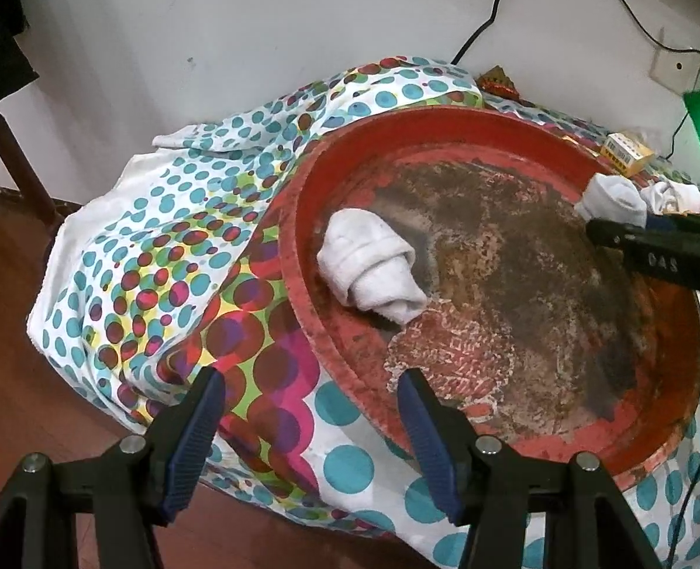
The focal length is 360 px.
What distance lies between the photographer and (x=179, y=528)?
0.612 meters

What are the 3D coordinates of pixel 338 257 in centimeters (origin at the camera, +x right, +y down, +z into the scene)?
(-0.6, -1.4, 19.1)

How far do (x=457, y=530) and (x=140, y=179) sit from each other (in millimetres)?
605

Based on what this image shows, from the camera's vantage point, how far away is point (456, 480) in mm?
69

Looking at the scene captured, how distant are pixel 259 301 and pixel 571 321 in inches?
8.03

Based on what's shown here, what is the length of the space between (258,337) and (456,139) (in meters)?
0.259

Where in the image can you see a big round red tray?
(679, 359)

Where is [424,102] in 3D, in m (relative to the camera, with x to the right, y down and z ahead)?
(0.082, -0.190, 0.339)

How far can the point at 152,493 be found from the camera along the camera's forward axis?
58 mm

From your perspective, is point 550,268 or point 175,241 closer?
point 550,268

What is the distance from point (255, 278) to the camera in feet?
0.711

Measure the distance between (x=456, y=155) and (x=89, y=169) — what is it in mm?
1020

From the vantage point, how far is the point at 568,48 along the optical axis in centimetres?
33.8

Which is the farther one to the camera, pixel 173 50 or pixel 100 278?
pixel 173 50

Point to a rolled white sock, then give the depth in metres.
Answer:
(372, 268), 0.189 metres

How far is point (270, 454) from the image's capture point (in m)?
0.170

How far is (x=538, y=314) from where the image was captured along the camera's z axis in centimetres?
21.1

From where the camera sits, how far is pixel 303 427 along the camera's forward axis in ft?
0.546

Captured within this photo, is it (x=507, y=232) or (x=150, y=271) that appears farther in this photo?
(x=150, y=271)
